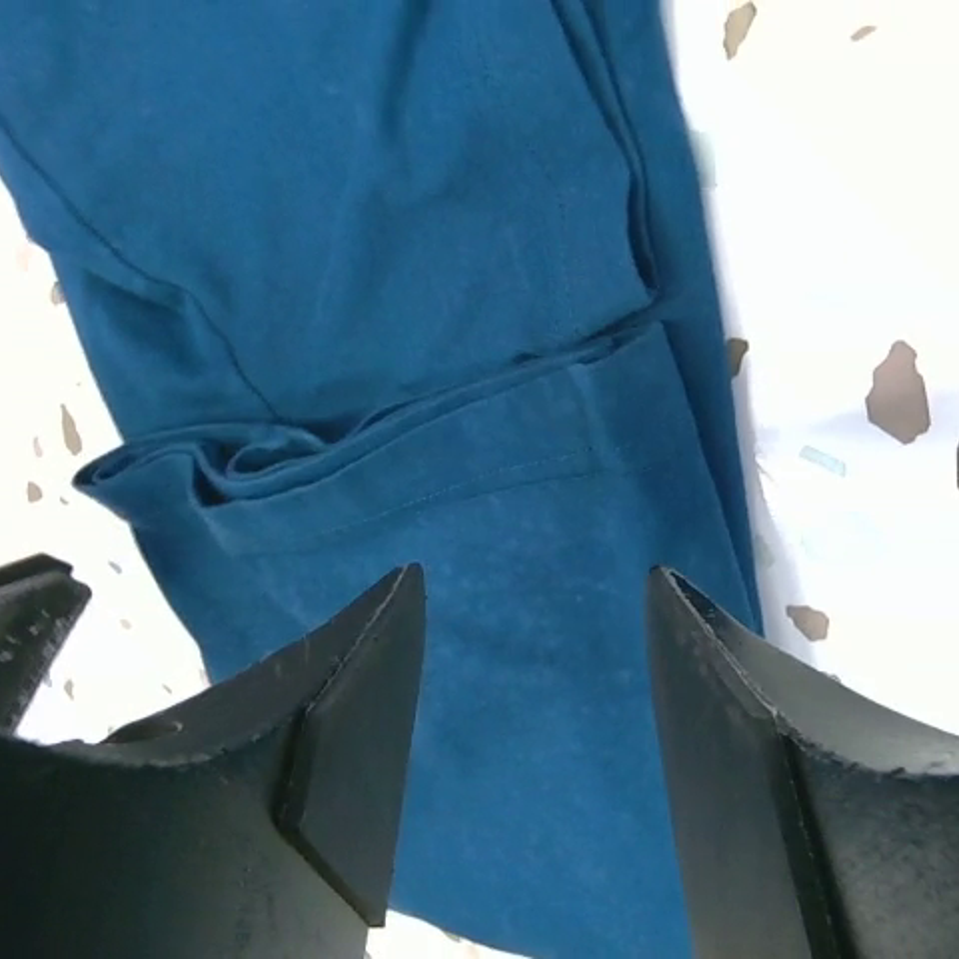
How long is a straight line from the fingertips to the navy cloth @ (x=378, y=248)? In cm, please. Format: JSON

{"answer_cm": 10.4}

